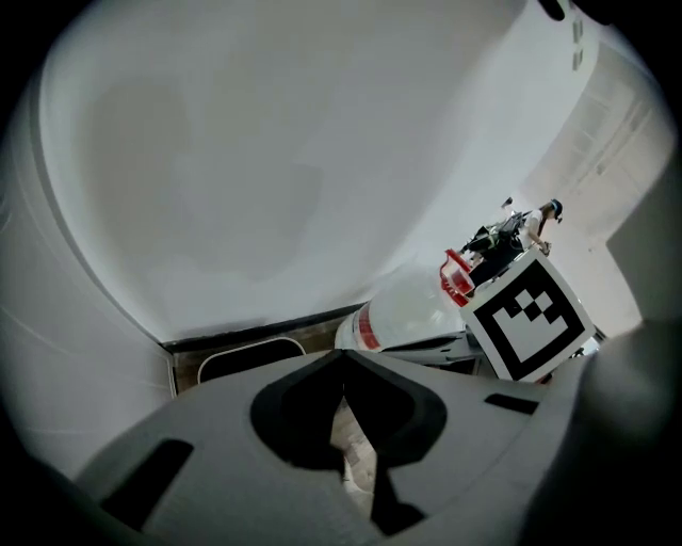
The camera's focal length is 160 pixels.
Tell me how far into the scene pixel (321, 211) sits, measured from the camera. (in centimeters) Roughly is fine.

22

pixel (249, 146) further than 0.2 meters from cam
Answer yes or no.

No.

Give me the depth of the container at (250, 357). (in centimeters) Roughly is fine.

31

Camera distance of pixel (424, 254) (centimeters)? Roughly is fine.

53

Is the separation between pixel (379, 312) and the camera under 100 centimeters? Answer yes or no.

Yes.

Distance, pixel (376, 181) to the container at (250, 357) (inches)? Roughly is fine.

17

